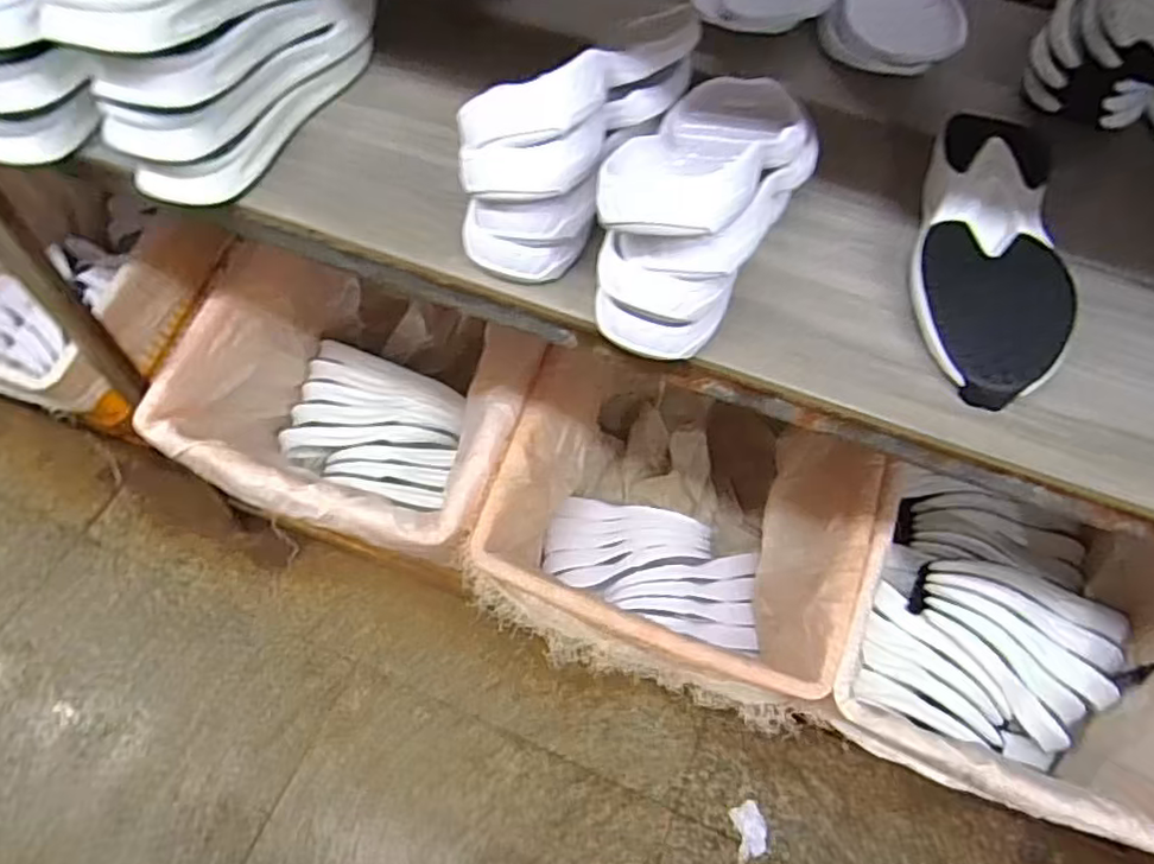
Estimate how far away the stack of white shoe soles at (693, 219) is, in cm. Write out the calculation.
Endpoints: (768, 78), (609, 341)
True size ≈ 22.4 cm
Size in pixels = √((768 − 609)² + (341 − 78)²) = 307 px
Focal length ≈ 740 px
Distance from the camera = focal length × true size / size in pixels = 740 × 22.4 / 307 = 54.0 cm
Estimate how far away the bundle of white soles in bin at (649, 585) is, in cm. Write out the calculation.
Endpoints: (548, 528), (754, 616)
True size ≈ 36.2 cm
Size in pixels = √((754 − 548)² + (616 − 528)²) = 224 px
Distance from the camera = focal length × true size / size in pixels = 740 × 36.2 / 224 = 119.6 cm
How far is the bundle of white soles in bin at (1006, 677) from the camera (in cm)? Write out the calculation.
Endpoints: (871, 605), (1122, 695)
True size ≈ 38.6 cm
Size in pixels = √((1122 − 871)² + (695 − 605)²) = 267 px
Distance from the camera = focal length × true size / size in pixels = 740 × 38.6 / 267 = 107.0 cm
